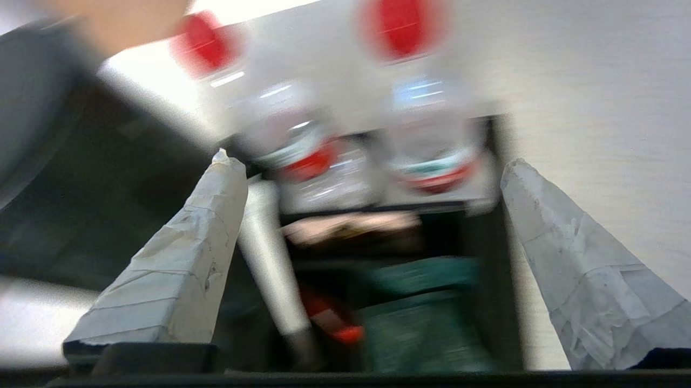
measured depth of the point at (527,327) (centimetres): 25
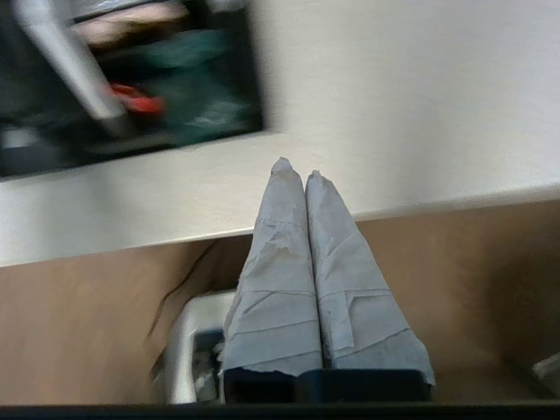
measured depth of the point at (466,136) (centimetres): 39
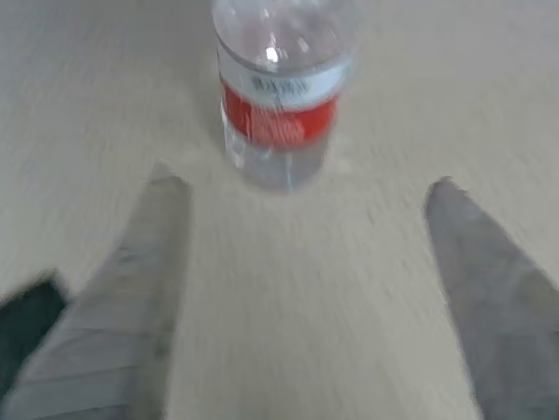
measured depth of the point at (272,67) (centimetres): 17
